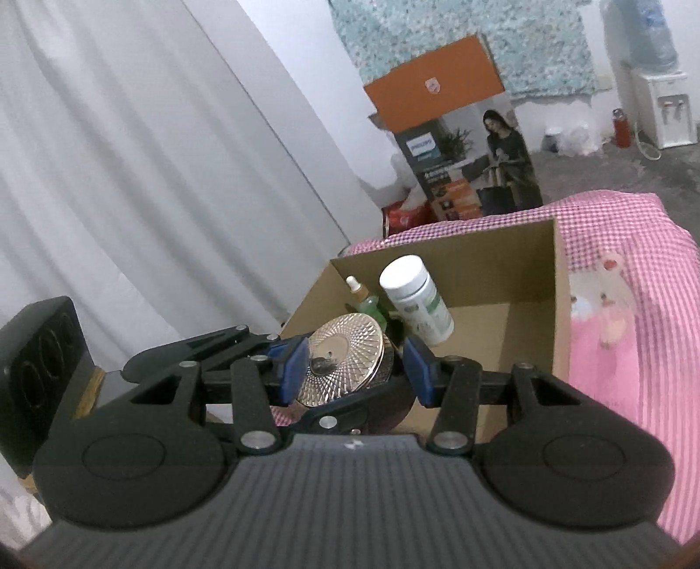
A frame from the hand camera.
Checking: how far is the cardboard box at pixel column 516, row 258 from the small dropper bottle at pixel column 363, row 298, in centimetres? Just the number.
20.3
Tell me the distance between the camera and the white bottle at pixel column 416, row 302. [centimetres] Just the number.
35.1
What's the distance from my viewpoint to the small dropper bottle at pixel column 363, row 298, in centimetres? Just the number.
43.4
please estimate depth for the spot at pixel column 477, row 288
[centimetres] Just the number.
37.9
